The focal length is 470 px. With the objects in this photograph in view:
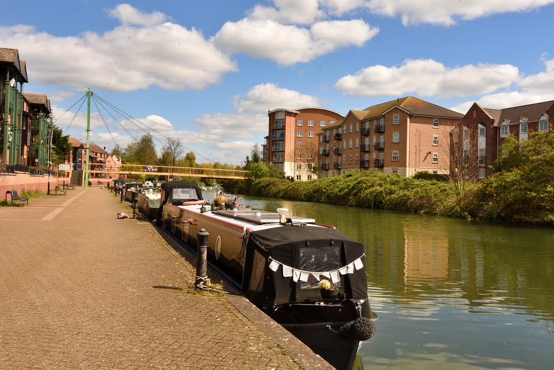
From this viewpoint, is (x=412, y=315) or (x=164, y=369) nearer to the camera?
(x=164, y=369)

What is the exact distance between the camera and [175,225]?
15.2 metres

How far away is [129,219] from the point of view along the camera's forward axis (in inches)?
767

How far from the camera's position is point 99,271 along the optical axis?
850cm

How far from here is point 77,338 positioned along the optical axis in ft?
16.3

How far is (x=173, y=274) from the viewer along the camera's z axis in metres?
8.55

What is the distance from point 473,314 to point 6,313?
25.4 ft

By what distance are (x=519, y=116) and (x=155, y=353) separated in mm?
57524

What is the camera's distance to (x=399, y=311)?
354 inches

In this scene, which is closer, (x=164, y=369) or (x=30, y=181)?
(x=164, y=369)

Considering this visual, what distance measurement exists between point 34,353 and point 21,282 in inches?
132

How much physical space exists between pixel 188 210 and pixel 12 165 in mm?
22273

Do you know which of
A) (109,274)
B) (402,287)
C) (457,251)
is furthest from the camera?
(457,251)

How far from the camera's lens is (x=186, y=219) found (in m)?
13.3

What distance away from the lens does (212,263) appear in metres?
10.3

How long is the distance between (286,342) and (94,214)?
17330 millimetres

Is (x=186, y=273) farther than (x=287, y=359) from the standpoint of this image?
Yes

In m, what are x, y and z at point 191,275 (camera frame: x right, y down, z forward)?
(-1.52, 1.62, 8.50)

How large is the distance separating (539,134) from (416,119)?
102 ft

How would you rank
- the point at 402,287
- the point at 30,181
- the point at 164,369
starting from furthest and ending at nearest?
the point at 30,181, the point at 402,287, the point at 164,369

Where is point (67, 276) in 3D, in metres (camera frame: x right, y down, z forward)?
(-3.51, 1.53, 7.99)

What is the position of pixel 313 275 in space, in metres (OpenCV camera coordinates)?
(0.51, 1.25, 6.53)

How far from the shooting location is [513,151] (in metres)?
38.5
